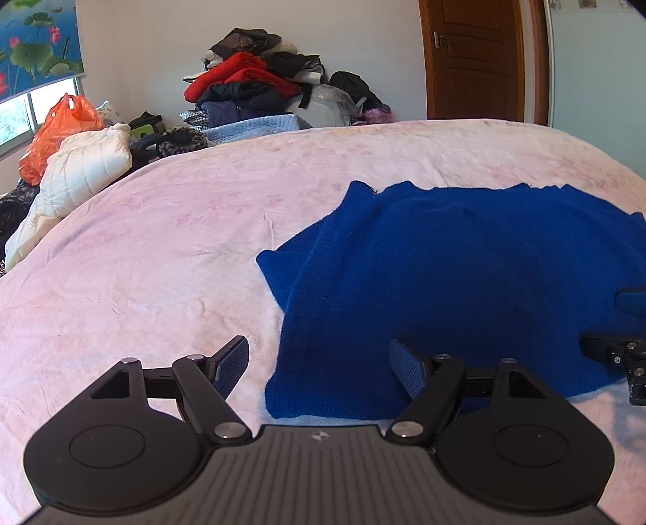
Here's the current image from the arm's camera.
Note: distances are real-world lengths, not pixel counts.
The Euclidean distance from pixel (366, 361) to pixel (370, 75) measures 238.2 cm.
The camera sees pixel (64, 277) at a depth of 30.0 cm.
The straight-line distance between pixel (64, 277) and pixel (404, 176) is 49.1 cm.
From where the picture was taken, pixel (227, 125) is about 92.6 cm away.
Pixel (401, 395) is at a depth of 13.8 cm.
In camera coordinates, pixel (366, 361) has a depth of 15.4 cm.
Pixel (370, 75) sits 194.9 cm from the camera.
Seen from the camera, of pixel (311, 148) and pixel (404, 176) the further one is pixel (311, 148).
